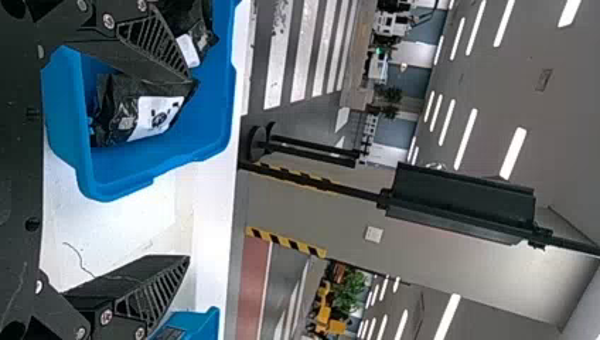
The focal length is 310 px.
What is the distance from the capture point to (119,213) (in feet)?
1.260

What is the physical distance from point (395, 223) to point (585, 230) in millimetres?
1461

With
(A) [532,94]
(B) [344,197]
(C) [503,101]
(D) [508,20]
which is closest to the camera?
(B) [344,197]

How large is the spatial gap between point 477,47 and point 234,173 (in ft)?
25.260

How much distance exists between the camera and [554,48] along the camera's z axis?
351.1 centimetres

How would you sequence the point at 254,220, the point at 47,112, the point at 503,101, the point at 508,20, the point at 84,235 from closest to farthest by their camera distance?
the point at 47,112 → the point at 84,235 → the point at 254,220 → the point at 503,101 → the point at 508,20

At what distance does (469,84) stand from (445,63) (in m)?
2.522

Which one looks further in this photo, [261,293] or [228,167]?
[261,293]

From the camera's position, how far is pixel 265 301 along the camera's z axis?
4288 millimetres

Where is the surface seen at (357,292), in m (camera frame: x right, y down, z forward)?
(1.933, 4.208, 10.379)

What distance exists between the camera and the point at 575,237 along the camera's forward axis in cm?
226.9

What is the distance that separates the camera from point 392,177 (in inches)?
113.62

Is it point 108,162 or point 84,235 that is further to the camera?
point 84,235

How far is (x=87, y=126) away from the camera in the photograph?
0.787 feet

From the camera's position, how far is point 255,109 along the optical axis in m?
2.559

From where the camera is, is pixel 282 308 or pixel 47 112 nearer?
pixel 47 112

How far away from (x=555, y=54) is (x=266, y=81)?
131.83 inches

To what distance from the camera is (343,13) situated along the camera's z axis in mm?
4836

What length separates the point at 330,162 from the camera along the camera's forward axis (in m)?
2.499

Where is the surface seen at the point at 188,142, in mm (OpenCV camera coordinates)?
(-149, -35, 409)

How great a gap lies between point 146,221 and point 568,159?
11.736ft

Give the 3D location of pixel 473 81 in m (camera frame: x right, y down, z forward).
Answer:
(3.599, -1.820, 6.331)

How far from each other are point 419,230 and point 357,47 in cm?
539.0
